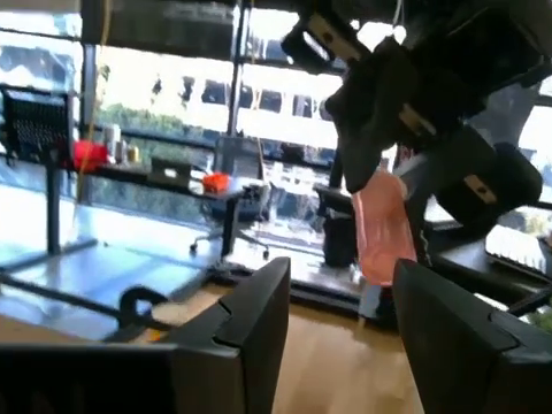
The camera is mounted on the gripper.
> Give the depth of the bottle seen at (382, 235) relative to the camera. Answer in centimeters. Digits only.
17.5
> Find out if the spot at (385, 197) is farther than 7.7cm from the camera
yes
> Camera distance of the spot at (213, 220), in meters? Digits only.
3.555
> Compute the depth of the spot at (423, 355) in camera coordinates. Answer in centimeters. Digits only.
8.1
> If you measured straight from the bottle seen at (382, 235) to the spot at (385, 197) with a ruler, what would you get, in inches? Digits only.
1.0
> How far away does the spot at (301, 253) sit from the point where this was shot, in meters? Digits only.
3.368
